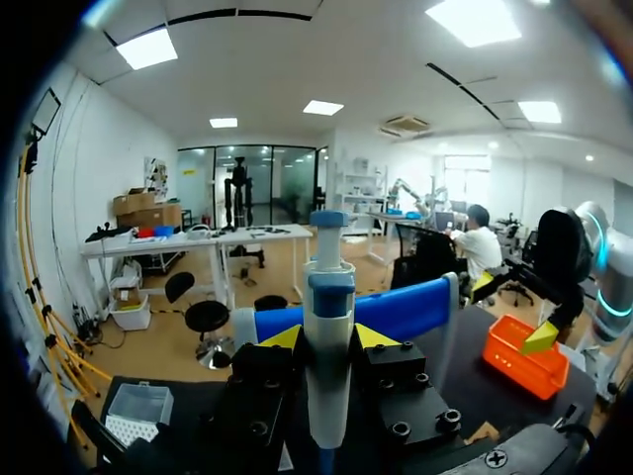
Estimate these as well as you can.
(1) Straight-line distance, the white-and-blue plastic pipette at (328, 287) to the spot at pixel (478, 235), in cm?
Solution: My estimate is 190.4 centimeters.
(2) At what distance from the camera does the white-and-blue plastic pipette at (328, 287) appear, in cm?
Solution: Somewhere near 8.7 centimeters.
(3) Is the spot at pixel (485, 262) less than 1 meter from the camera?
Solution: No.
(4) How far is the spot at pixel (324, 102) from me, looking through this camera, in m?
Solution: 2.824 meters or so.
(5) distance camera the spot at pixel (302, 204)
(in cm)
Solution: Somewhere near 594.4 centimeters.
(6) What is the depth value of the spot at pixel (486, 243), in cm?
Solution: 140.5 centimeters, roughly.
